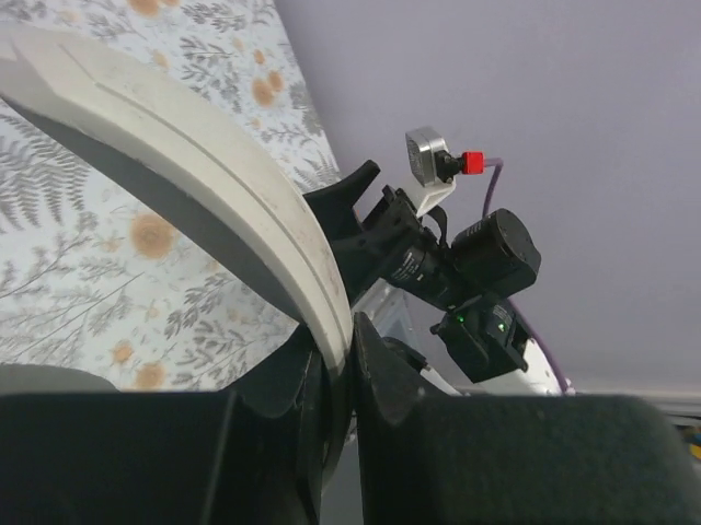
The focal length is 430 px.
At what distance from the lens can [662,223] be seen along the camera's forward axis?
0.587 m

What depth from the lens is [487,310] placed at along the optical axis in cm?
42.3

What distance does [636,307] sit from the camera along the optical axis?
653mm

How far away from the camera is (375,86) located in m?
0.679

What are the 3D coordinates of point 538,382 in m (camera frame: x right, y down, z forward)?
(0.196, 0.115, 0.425)

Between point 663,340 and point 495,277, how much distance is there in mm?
457

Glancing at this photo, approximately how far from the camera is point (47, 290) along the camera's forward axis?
0.353 m

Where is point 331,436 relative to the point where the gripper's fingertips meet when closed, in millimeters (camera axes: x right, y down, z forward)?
(-1, 28, -35)

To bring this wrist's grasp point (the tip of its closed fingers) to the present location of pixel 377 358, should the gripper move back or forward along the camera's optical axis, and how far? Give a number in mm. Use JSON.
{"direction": "back", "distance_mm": 52}

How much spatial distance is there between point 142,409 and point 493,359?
430 mm

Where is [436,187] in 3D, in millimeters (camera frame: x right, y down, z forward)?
(81, -67, 367)

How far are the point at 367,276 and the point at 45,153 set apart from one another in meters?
0.296

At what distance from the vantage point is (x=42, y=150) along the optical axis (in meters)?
0.364

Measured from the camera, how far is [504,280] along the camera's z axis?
38.9 cm

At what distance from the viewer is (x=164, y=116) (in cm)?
7.7

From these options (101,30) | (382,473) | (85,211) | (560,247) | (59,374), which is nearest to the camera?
(382,473)

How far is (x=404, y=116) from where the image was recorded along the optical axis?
0.680m

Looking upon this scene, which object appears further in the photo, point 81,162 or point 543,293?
point 543,293

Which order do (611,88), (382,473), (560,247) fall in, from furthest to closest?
(560,247), (611,88), (382,473)

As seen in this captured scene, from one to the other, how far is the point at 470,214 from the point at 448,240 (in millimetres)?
62

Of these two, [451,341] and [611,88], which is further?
[611,88]

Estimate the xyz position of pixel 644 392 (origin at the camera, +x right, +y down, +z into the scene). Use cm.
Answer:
(50.2, 20.8, 70.3)

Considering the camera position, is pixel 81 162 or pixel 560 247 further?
pixel 560 247

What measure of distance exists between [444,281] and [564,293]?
0.389 meters

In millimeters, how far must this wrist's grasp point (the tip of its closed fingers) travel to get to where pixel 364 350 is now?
47

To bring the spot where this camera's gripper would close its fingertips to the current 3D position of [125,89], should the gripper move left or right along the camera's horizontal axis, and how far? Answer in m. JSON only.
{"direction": "left", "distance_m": 0.037}

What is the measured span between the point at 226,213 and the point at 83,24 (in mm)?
456
